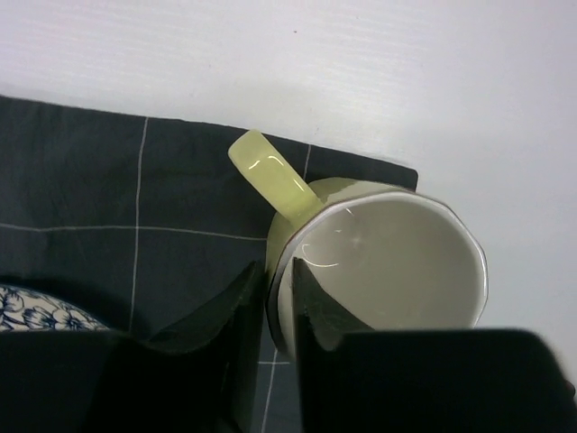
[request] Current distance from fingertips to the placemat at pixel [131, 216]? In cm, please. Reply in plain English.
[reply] Something like 11.4 cm.
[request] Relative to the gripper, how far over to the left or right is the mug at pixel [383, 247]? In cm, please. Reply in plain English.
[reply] Roughly 5.5 cm right for the mug at pixel [383, 247].
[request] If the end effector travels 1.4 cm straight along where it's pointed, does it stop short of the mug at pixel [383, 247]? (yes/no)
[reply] Yes
